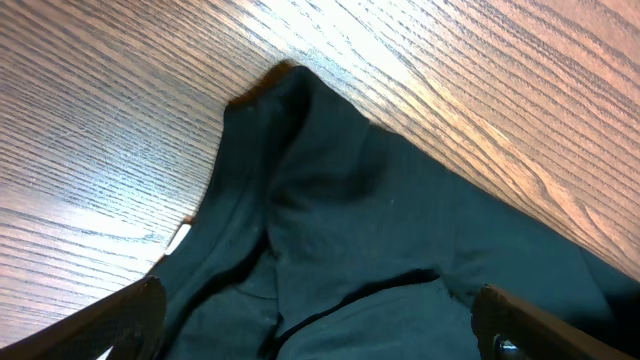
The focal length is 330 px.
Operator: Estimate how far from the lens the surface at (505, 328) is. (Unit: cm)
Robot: 8.0 centimeters
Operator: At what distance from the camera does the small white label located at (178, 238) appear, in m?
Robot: 0.200 meters
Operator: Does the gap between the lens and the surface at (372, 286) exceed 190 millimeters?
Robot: Yes
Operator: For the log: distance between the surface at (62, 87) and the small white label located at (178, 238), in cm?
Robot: 9.9 centimeters
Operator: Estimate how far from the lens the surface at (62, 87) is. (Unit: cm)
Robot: 14.9 centimeters
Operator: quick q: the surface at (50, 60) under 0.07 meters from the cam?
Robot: No
